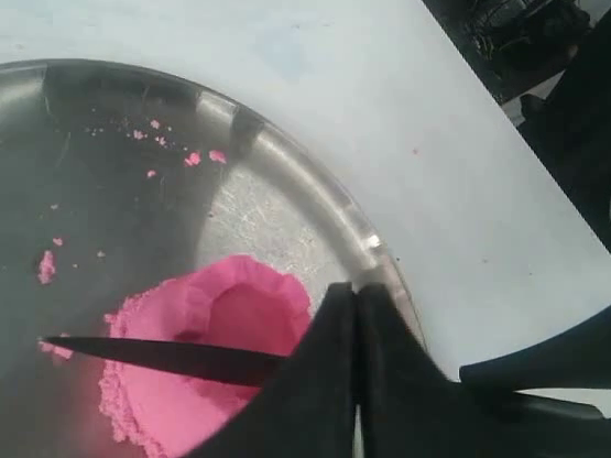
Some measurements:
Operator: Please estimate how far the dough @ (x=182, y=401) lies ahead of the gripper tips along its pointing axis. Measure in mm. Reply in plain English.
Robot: Approx. 38 mm.
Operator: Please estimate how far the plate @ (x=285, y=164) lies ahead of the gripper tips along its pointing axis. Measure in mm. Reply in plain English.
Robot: Approx. 171 mm.
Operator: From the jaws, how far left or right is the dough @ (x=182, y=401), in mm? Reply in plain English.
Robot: Roughly 56 mm to the left for the dough @ (x=182, y=401).
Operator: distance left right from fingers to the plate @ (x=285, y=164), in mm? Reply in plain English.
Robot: Around 37 mm to the left.
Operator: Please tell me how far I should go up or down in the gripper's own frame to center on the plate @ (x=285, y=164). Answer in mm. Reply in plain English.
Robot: In gripper coordinates, the vertical correction needed to align with the plate @ (x=285, y=164) is 23 mm down.
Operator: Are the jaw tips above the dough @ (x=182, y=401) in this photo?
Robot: Yes.
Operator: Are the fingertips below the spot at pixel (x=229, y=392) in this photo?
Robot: No.
